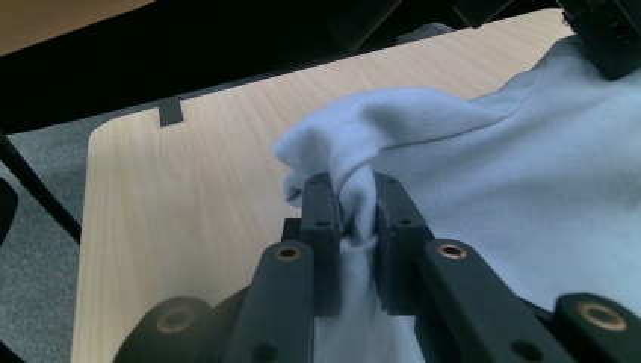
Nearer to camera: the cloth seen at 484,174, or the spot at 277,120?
The cloth seen at 484,174.
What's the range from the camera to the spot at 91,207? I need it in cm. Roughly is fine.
23 cm.
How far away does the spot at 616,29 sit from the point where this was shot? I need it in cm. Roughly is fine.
14 cm.
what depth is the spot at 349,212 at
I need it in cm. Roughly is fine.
9 cm.
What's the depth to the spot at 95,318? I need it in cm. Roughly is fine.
18 cm.
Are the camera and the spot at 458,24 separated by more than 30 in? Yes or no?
Yes.
